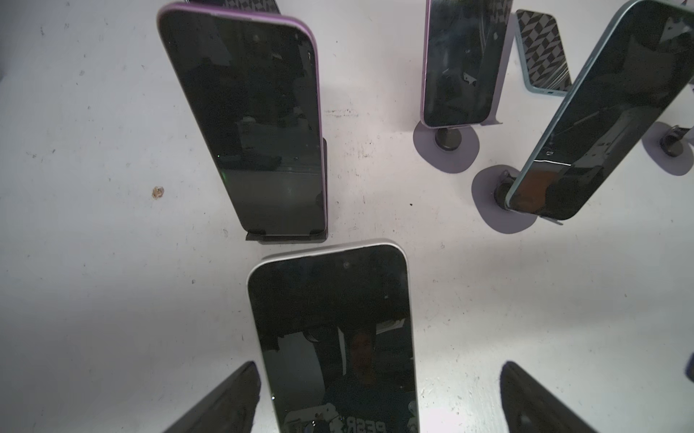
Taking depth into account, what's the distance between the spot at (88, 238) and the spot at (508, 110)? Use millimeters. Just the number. 500
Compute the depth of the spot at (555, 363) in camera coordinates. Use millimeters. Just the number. 254
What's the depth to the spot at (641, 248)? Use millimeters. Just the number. 314
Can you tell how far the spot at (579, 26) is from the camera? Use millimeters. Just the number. 435
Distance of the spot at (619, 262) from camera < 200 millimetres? Nope.
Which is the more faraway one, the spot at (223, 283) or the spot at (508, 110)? spot at (508, 110)
